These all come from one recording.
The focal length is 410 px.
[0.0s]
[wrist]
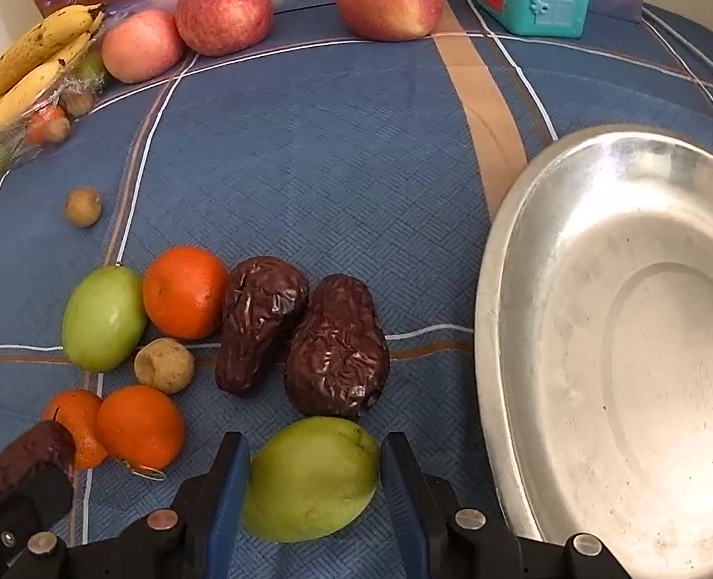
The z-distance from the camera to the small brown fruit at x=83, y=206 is 19.9 cm.
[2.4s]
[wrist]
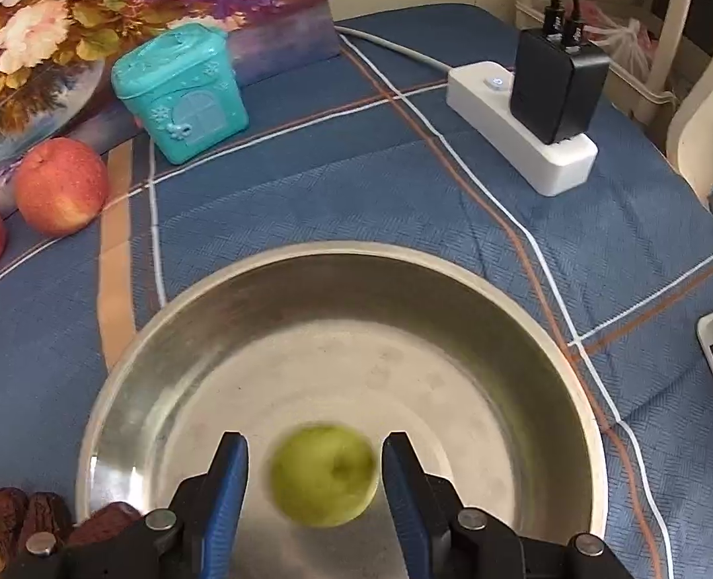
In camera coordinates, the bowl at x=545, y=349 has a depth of 15.5 cm.
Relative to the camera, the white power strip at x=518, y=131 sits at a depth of 22.7 cm.
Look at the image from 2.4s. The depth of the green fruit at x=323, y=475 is 10.8 cm.
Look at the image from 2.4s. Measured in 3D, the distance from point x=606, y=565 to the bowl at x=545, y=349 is 10.7 cm.
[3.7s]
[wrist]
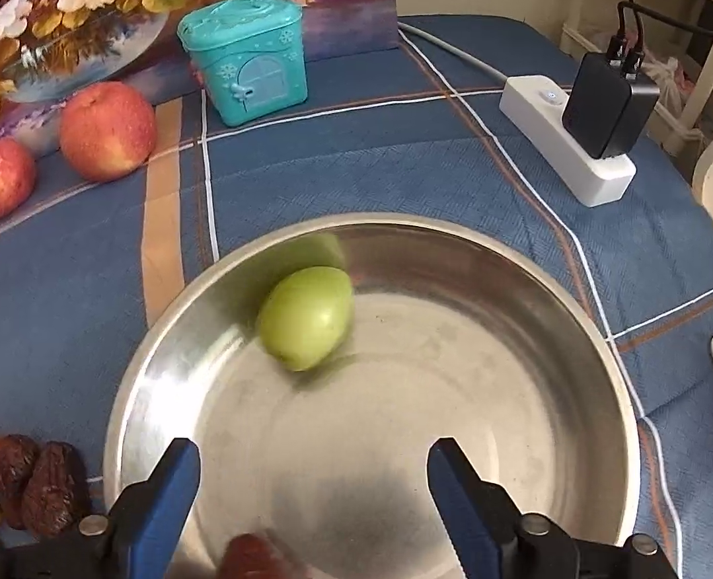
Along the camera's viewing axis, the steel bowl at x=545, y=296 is 17.6 cm out.
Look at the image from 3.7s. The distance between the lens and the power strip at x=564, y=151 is 24.1 cm.
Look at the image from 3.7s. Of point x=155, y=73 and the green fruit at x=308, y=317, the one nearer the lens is the green fruit at x=308, y=317.
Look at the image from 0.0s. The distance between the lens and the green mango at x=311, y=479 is 10.7 cm.
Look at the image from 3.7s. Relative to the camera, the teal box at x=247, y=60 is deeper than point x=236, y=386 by 5.3 cm.
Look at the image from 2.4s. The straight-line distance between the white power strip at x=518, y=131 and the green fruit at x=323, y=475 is 22.4 cm.
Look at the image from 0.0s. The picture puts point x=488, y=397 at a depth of 11.3 cm.
